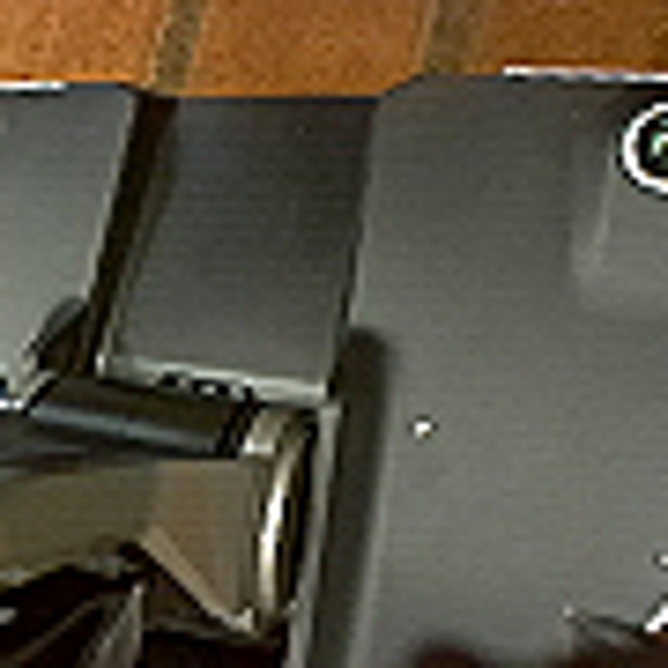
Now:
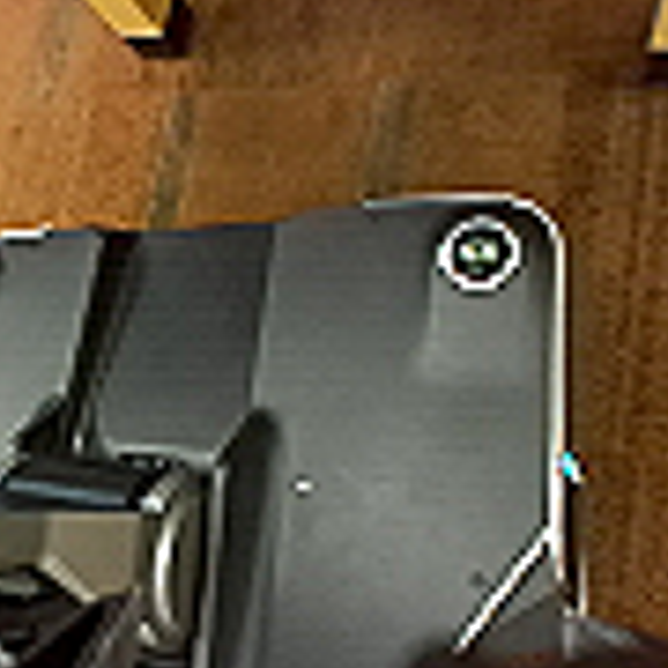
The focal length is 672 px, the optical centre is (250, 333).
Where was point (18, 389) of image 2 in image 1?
[23, 287]
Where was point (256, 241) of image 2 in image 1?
[348, 115]
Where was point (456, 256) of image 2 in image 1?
[641, 148]
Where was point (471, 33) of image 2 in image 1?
out of view
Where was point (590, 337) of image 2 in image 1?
out of view
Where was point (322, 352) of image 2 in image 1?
[451, 261]
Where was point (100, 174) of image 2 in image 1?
[95, 40]
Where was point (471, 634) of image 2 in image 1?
[652, 624]
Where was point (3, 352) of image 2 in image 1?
out of view
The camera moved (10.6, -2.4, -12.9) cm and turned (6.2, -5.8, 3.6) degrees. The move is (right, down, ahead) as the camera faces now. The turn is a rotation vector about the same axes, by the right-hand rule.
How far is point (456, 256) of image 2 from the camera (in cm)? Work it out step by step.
In image 1: (641, 148)
Lens distortion: small
Without the rotation = (641, 148) rotated by (-6.2, 5.8, -3.6) degrees = (715, 188)
Disparity in x = 715 - 456 = 259 px
Pixels from centre = 715 - 250 = 465 px
Depth = (focal length * move right - pixels from centre * move ahead) / disparity = (672 * 10.6 - 465 * (-12.9)) / 259 = (7123.2 - (-5998.5)) / 259 = 13121.7 / 259 = 50.7 cm
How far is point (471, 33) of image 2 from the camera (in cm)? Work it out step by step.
In image 1: out of view, so can't triangulate
Depth ~ 83.8 cm
